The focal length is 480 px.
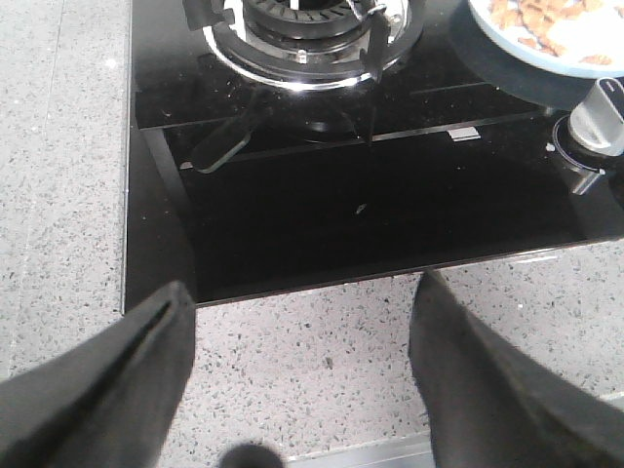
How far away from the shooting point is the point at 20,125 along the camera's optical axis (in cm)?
34.9

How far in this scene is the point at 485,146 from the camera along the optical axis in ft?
1.09

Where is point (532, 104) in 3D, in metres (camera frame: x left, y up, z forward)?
(-0.161, 0.079, 0.353)

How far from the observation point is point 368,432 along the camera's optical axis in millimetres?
240

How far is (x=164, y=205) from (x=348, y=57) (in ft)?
0.57

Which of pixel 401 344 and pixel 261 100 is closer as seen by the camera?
pixel 401 344

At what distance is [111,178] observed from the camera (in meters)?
0.32

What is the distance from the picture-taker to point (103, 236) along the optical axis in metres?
0.30

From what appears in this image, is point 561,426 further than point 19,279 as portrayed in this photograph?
No

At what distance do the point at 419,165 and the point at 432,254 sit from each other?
68 mm

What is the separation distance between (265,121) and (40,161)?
0.514 feet

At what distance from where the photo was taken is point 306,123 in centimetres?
34.5

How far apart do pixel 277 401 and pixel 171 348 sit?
164 millimetres

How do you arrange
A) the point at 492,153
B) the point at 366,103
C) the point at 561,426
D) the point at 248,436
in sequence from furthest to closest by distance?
1. the point at 366,103
2. the point at 492,153
3. the point at 248,436
4. the point at 561,426

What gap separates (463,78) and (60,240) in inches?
12.01

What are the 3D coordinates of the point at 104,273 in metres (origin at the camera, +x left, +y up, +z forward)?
(0.124, -0.036, 0.287)

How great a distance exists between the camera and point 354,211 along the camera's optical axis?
1.002ft

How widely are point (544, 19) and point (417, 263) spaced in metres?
0.25

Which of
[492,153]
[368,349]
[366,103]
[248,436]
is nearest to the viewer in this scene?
[248,436]

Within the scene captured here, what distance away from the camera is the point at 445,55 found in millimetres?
383

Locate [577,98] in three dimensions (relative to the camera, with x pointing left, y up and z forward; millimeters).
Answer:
(-195, 83, 355)

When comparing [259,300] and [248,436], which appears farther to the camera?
[259,300]

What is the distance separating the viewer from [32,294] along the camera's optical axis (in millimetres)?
279
